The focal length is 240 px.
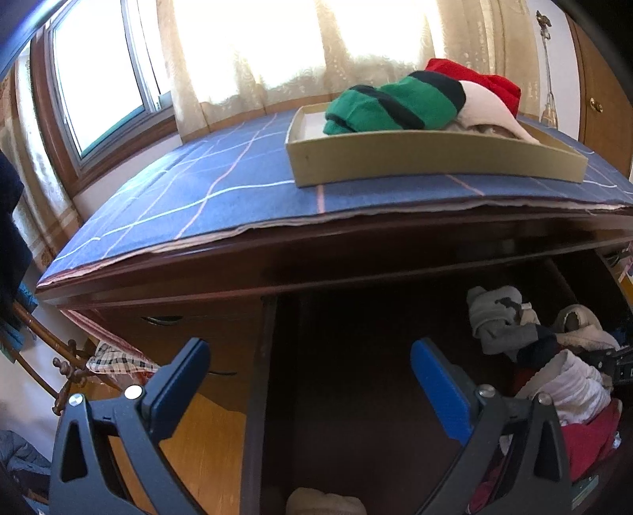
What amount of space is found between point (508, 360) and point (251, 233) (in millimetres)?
259

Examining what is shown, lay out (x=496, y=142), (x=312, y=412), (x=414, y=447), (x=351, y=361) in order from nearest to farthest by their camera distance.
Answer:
(x=496, y=142), (x=414, y=447), (x=312, y=412), (x=351, y=361)

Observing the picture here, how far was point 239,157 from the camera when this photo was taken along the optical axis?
0.25m

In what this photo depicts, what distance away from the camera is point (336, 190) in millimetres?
137

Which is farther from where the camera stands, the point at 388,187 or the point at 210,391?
the point at 210,391

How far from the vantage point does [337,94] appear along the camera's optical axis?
506 mm

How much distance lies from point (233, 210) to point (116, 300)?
0.492 ft

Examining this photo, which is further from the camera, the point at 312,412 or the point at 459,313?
the point at 459,313

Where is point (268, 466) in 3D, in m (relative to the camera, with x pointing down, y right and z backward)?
(0.112, -0.024, -0.104)

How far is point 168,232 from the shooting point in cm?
14.6

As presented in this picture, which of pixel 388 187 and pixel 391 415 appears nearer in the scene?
pixel 388 187

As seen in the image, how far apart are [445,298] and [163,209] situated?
30.1 centimetres

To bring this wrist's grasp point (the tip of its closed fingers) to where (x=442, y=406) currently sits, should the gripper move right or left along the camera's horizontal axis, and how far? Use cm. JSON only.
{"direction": "right", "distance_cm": 4.9}

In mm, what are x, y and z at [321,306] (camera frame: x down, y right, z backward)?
(40, 13, -266)

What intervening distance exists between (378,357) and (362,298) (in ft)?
0.24

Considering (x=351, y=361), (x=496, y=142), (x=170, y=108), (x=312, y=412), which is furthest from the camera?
(x=170, y=108)

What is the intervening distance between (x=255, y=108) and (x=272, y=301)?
0.59 m

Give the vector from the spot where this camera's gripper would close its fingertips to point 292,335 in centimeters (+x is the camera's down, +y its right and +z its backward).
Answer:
(2.4, -1.6, -8.4)

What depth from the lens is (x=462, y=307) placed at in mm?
227

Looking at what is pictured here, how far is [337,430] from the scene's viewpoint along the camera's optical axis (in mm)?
170

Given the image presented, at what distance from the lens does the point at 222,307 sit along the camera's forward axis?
0.762 feet

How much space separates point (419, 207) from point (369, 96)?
0.11 metres

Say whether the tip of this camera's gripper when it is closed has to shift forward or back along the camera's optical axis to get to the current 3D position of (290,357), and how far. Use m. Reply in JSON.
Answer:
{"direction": "forward", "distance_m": 0.067}

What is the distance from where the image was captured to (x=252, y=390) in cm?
13.5

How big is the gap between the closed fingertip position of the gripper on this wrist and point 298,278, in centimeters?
3.7

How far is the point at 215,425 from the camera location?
0.67 metres

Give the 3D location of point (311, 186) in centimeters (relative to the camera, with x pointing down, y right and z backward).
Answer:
(-5.4, 0.1, -14.8)
